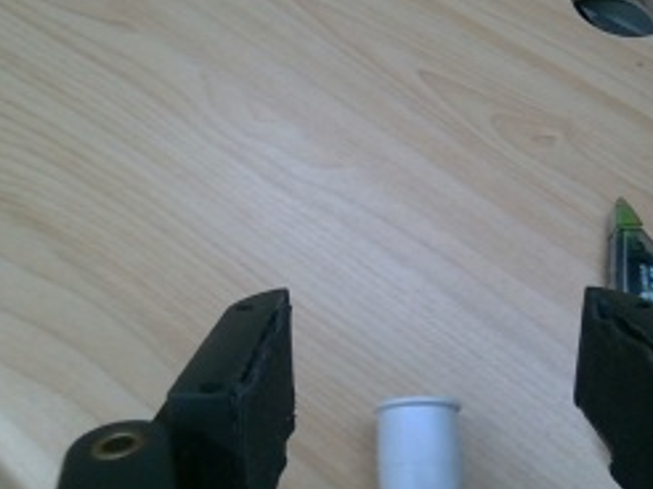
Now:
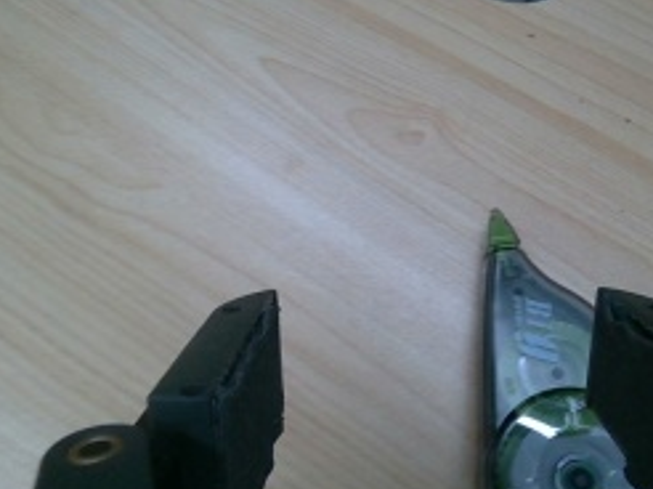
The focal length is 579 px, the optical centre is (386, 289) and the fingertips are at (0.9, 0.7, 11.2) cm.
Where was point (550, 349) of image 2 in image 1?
out of view
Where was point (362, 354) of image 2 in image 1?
[511, 306]
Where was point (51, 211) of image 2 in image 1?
[258, 181]
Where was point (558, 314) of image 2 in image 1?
out of view
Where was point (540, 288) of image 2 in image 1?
out of view
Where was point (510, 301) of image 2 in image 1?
[637, 269]
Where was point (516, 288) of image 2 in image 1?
[641, 259]
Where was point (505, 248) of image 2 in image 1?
[629, 229]
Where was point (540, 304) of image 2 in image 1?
out of view
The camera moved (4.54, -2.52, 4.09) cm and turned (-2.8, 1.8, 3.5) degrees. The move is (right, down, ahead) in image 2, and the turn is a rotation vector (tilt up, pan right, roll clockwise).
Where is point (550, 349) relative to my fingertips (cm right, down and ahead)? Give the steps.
Match in image 1: out of view, so can't triangulate
Estimated depth: about 15.4 cm
Right of the camera = (x - centre x) * depth / focal length = (550 - 386) * 15.4 / 579 = 4.4 cm
Down from the camera = (y - centre y) * depth / focal length = (349 - 289) * 15.4 / 579 = 1.6 cm
From the fingertips = (right, down, depth) - fingertips = (4.4, 1.6, 15.4) - (0.9, 0.7, 11.2) = (3.5, 0.9, 4.2) cm
Would the fingertips close on that exact spot? no
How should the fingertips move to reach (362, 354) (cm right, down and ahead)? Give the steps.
Match in image 1: (511, 306)
Lens distortion: small
With the camera's turn undone = (511, 306) rotated by (2.8, -1.8, -3.5) degrees = (492, 271)
Parallax in x = 492 - 362 = 130 px
Pixels from centre = 492 - 386 = 106 px
Depth = (focal length * move right - pixels from centre * move ahead) / parallax = (579 * 4.54 - 106 * 4.09) / 130 = (2628.66 - 433.54) / 130 = 2195.12 / 130 = 16.9 cm
Right of the camera = (x - centre x) * depth / focal length = (362 - 386) * 16.9 / 579 = -0.7 cm
Down from the camera = (y - centre y) * depth / focal length = (354 - 289) * 16.9 / 579 = 1.9 cm
From the fingertips = (right, down, depth) - fingertips = (-0.7, 1.9, 16.9) - (0.9, 0.7, 11.2) = (-1.6, 1.2, 5.7) cm
Would the fingertips close on that exact spot? no
